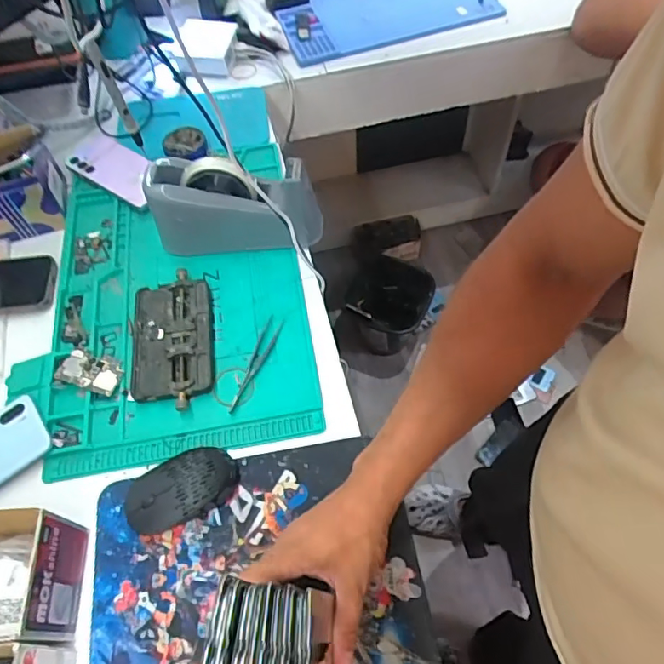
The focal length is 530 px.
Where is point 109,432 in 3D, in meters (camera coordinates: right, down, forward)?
(-0.240, 0.109, 0.576)

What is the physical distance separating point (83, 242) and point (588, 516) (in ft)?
2.24

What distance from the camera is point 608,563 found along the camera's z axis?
0.825 feet

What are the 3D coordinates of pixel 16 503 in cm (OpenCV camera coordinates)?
(-32.0, 17.4, 54.2)

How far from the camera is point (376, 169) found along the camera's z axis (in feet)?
5.45

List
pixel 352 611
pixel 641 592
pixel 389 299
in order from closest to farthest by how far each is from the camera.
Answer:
pixel 641 592
pixel 352 611
pixel 389 299

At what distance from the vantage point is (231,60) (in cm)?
90.6

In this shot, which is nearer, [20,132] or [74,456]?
[74,456]

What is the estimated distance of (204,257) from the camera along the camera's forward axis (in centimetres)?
68.8

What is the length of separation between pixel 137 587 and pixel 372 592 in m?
0.22

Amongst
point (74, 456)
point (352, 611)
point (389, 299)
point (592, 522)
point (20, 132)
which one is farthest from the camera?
point (389, 299)

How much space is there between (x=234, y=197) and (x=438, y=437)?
38.2cm

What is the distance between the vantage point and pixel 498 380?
40.4 centimetres

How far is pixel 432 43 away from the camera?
927 millimetres

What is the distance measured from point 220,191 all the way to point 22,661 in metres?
0.48

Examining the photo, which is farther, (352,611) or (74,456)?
(74,456)

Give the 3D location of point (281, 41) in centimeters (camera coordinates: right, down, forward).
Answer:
(-8.8, -50.6, 93.0)

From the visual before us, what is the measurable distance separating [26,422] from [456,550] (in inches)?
37.30

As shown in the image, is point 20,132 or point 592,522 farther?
point 20,132

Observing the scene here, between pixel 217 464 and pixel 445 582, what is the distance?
0.84 metres

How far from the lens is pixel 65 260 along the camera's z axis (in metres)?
0.69

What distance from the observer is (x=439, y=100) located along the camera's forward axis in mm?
974

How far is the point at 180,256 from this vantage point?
69.6 cm
